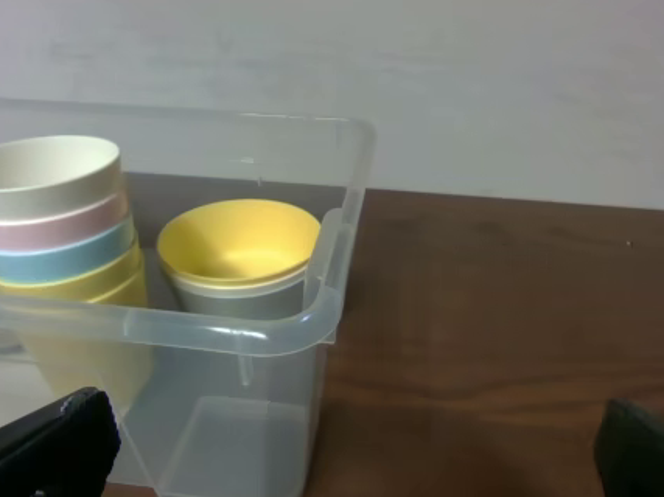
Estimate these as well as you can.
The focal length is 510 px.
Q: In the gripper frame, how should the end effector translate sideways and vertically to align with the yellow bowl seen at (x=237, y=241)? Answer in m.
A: 0.09 meters left, 0.09 meters down
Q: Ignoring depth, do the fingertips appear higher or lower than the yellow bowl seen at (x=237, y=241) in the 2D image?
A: lower
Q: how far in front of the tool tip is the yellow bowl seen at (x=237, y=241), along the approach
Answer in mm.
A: 296 millimeters
